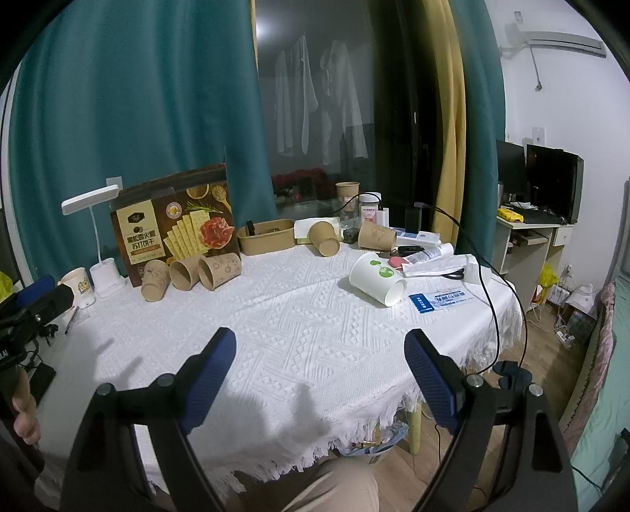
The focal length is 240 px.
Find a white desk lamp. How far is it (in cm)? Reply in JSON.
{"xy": [114, 279], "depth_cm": 51.8}
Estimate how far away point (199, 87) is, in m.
0.479
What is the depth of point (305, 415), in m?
0.231
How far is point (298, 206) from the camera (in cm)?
119.2
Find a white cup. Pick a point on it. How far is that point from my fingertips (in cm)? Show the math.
Where the fingertips would meet: pixel (320, 330), depth ≈ 12.9 cm
White cup: pixel (373, 276), depth ≈ 39.0 cm
Forward = object depth - fingertip depth = 39.0 - 12.9 = 26.1 cm
Right of the fingertips ≈ 8.8 cm
Down from the fingertips ≈ -1.6 cm
Straight-line distance = √(forward² + right² + down²) = √(26.1² + 8.8² + (-1.6)²) = 27.6 cm
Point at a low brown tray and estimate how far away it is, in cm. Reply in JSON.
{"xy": [278, 240], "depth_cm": 64.9}
